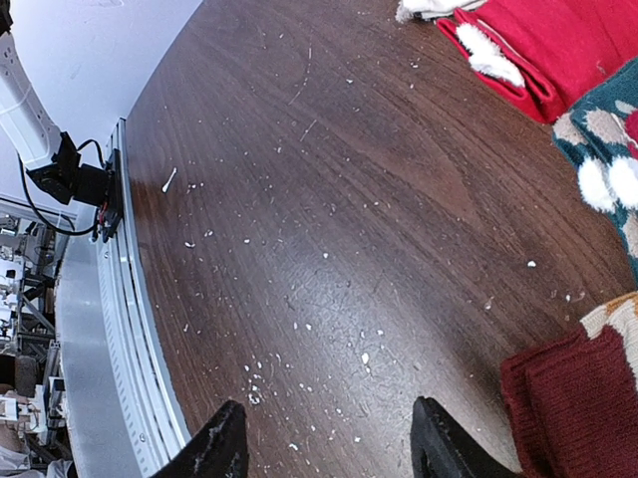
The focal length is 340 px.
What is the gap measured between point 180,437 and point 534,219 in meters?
0.305

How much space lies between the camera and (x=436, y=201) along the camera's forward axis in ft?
0.512

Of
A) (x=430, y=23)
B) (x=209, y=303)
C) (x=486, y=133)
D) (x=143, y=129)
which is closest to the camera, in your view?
(x=486, y=133)

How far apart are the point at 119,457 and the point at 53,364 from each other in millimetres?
514

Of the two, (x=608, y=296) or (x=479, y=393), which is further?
(x=479, y=393)

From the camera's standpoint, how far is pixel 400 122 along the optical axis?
0.178 meters

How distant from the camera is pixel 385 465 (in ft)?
0.455

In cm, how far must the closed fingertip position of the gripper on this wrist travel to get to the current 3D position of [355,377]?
7.3

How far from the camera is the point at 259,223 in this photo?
0.231m

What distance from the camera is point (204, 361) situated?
0.787 ft

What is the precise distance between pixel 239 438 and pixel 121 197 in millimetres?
464

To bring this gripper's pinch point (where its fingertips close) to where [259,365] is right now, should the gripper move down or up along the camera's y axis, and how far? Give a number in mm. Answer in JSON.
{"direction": "down", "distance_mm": 28}

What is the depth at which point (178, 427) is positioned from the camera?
0.247 metres

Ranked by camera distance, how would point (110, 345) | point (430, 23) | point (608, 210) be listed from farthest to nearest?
point (110, 345), point (430, 23), point (608, 210)

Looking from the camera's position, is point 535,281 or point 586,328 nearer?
point 586,328

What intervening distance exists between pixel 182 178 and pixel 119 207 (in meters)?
0.186

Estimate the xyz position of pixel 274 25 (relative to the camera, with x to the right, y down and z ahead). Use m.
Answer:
(-0.049, -0.211, 0.292)

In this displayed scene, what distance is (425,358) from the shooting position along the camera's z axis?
0.467ft

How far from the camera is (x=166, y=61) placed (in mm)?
494

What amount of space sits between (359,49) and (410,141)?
0.302 feet

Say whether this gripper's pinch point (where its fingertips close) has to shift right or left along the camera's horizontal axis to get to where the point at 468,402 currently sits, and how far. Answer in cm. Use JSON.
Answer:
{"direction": "right", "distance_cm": 6.1}

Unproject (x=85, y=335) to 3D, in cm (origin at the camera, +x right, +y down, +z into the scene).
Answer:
(-41.0, 17.0, 46.7)

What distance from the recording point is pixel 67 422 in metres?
0.525

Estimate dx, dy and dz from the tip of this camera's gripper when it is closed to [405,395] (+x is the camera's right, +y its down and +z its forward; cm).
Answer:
(3.6, 2.0, 5.1)

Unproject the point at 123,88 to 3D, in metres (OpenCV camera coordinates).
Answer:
(-0.397, -0.294, 0.546)

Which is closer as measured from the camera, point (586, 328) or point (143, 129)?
point (586, 328)

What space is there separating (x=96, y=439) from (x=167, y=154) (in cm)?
45.2
